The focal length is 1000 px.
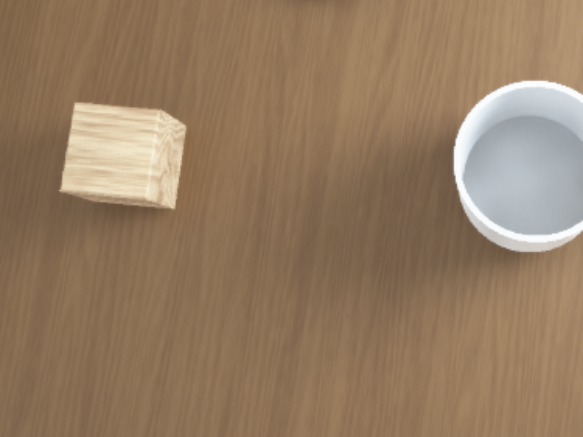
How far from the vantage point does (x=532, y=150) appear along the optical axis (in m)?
0.567

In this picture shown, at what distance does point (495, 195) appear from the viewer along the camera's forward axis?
0.569 meters

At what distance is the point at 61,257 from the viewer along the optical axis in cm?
62.0

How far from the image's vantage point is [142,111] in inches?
22.24

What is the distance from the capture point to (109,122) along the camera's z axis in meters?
0.568

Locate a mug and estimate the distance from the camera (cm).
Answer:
(543,167), 56.5 cm

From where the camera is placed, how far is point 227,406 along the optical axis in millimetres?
591

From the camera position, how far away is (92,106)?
57.1cm

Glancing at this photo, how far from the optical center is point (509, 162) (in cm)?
56.9
